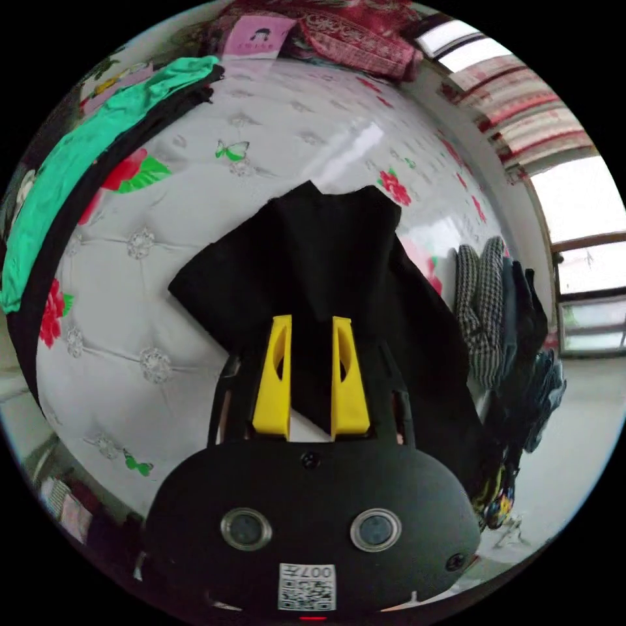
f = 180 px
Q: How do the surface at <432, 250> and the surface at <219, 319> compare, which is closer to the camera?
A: the surface at <219, 319>
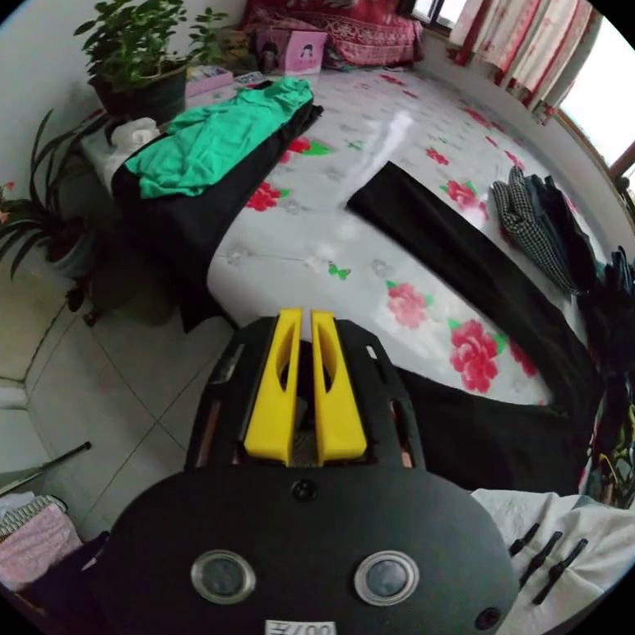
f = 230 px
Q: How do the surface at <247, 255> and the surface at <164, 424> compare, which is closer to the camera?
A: the surface at <247, 255>
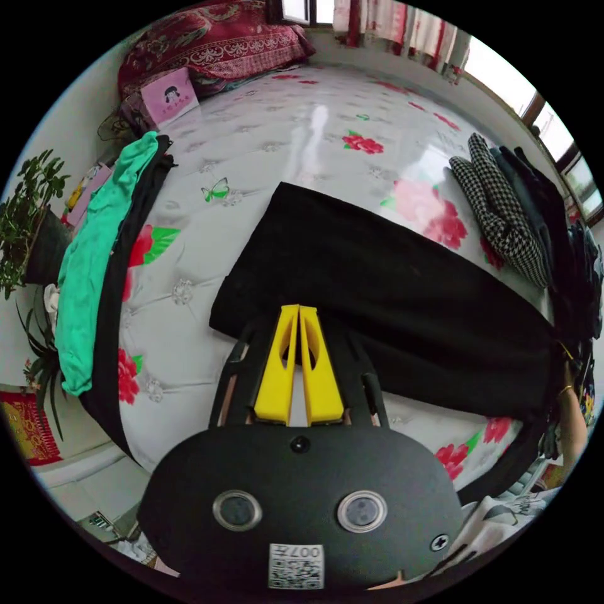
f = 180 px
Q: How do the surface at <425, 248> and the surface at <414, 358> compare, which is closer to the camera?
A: the surface at <414, 358>
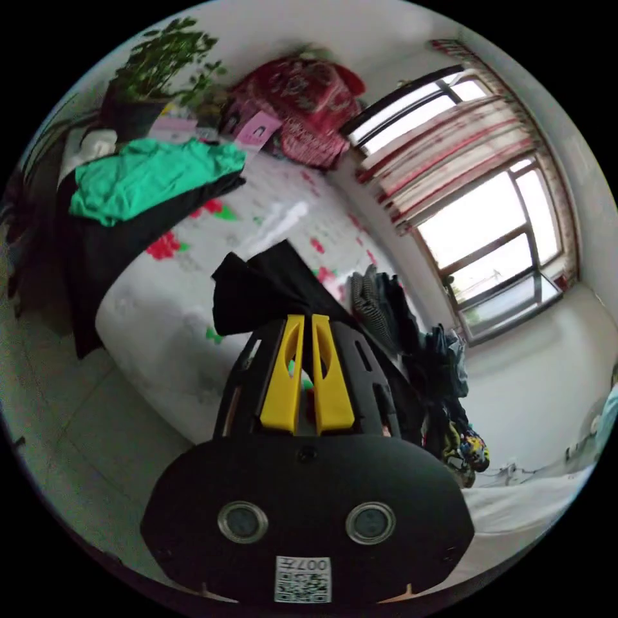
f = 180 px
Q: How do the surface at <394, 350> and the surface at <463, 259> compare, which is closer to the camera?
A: the surface at <394, 350>
